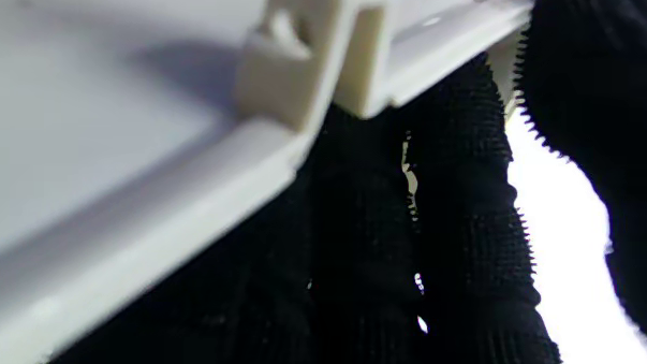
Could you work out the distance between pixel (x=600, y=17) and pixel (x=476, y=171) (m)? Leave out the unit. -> 0.040
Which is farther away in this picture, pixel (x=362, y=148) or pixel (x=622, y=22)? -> pixel (x=362, y=148)
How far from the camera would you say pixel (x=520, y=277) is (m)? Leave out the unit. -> 0.100
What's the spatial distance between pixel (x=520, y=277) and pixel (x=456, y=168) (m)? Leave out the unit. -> 0.022
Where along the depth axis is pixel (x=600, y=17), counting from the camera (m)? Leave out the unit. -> 0.071
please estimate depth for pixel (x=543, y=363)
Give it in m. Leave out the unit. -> 0.093
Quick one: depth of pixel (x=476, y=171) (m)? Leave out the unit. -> 0.106
